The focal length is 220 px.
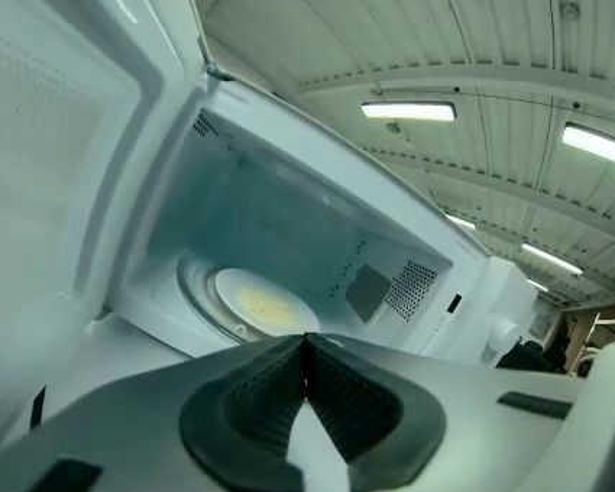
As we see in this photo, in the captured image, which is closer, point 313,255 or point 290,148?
point 290,148

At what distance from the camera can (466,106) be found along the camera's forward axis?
69.00 inches

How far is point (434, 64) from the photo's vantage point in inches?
60.34

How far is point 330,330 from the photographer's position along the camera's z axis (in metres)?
0.323

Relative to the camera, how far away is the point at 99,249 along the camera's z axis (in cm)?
11.5

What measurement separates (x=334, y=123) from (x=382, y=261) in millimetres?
3892

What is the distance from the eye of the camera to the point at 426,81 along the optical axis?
1.650 meters

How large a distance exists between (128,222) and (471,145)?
3.363 meters

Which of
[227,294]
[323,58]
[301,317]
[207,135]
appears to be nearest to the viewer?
[207,135]

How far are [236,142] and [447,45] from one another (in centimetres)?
227.9

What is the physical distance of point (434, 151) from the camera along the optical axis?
288.7cm

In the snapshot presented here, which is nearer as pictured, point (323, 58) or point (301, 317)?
point (301, 317)

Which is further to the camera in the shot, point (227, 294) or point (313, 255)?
point (313, 255)

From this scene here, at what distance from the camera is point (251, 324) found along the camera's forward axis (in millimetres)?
224

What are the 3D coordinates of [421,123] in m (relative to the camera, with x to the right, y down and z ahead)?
(1.531, -1.597, 2.467)

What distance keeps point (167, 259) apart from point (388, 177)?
0.265 metres

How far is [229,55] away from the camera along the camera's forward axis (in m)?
2.668

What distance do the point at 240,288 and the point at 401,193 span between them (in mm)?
219

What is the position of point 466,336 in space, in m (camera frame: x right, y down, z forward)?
(0.165, 0.096, 0.194)

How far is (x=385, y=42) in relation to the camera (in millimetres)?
1574

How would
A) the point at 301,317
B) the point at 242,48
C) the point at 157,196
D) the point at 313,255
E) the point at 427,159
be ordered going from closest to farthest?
1. the point at 157,196
2. the point at 301,317
3. the point at 313,255
4. the point at 242,48
5. the point at 427,159

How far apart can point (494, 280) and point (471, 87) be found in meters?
2.412

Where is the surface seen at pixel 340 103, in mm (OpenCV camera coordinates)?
(511, -2114, 2859)
